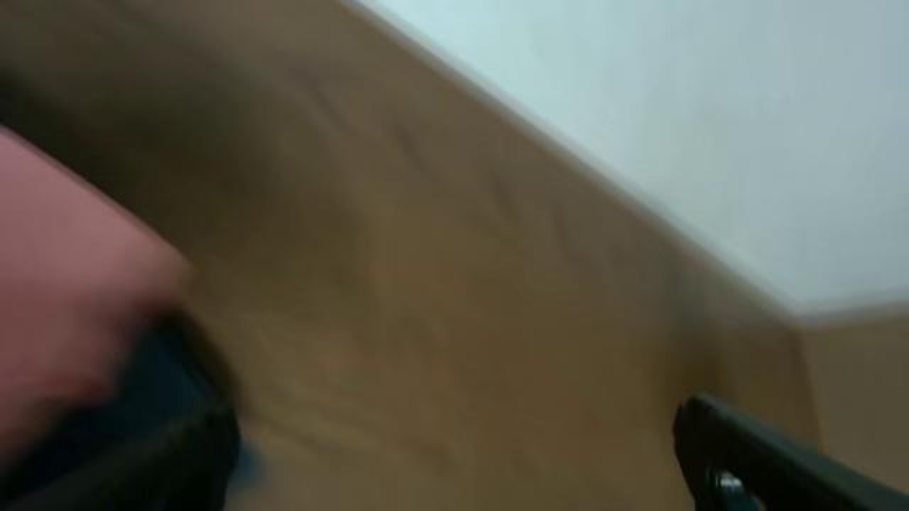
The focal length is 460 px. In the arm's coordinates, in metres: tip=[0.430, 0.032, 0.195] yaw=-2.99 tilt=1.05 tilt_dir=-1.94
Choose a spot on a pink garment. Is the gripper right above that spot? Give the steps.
Pink garment: at (90, 268)
Where the gripper would land: (196, 432)
Gap right in the picture ~ -0.065 m
Gap up in the picture ~ 0.041 m
Picture right, in the arm's axes = (cos(yaw), sin(yaw)) = (cos(-2.99), sin(-2.99)) = (-0.989, -0.151)
Picture up, in the arm's axes = (-sin(yaw), cos(yaw)) = (0.151, -0.989)
Move = gap right * picture right + gap up * picture up = -0.065 * (-0.989, -0.151) + 0.041 * (0.151, -0.989) = (0.070, -0.031) m
Target = tip + move = (0.430, 0.032) + (0.070, -0.031) = (0.500, 0.001) m
Length of the move = sqrt(0.070**2 + (-0.031)**2) = 0.077 m
Lined up (within 0.02 m)? 0.077 >= 0.02, so no
